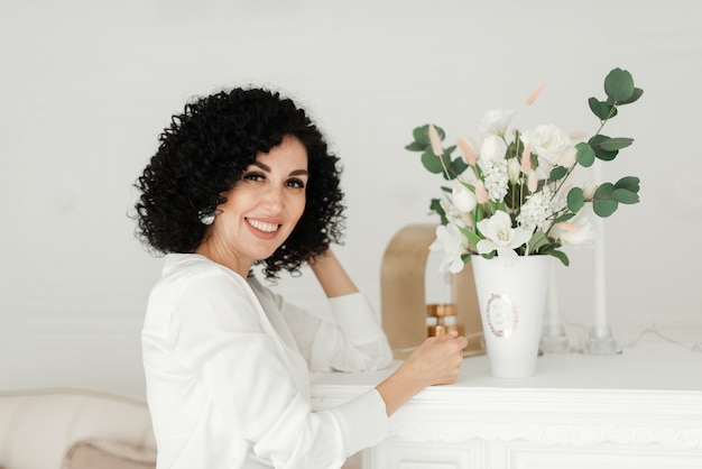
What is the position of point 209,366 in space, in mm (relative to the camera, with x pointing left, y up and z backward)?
(248, -231, -1402)

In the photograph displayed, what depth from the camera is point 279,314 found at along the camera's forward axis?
180cm

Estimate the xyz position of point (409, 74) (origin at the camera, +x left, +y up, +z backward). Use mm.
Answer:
(-245, 664, -3332)

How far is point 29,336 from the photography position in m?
3.71

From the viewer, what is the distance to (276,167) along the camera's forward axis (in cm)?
166

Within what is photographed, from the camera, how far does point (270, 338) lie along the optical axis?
59.6 inches

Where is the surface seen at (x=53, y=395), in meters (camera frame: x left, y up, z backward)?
(0.83, -0.45, -2.23)

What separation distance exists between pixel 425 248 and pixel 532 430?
2.06 feet

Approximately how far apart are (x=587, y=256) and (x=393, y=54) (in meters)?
1.15

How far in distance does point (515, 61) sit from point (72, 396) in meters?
2.10

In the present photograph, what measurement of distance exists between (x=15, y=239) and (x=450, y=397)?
283 centimetres

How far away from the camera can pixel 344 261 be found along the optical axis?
339 cm

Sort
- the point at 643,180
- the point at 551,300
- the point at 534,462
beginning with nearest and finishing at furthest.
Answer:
1. the point at 534,462
2. the point at 551,300
3. the point at 643,180

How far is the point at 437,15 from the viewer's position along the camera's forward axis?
331 centimetres

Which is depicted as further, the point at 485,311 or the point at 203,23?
the point at 203,23

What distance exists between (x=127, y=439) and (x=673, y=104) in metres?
2.32

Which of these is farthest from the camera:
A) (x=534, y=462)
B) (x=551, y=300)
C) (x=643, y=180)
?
(x=643, y=180)

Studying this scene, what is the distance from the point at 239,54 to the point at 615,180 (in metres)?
1.67

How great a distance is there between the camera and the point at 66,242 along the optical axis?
3.68 metres

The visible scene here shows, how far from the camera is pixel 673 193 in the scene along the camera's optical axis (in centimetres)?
311

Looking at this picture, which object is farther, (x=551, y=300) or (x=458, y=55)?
(x=458, y=55)

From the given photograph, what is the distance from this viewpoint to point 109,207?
144 inches

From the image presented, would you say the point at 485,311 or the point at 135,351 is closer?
the point at 485,311
